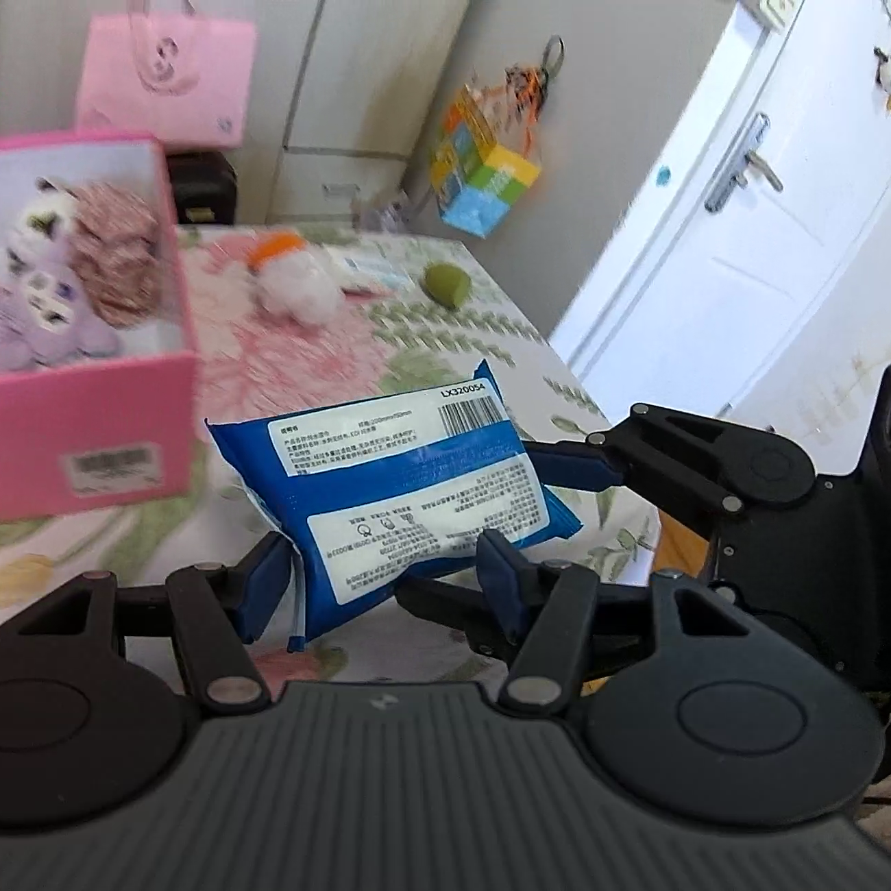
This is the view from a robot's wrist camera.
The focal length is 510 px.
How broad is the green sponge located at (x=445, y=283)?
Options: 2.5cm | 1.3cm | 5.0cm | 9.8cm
5.0cm
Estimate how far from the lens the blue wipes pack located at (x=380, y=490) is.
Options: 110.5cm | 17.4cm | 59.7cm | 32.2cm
17.4cm
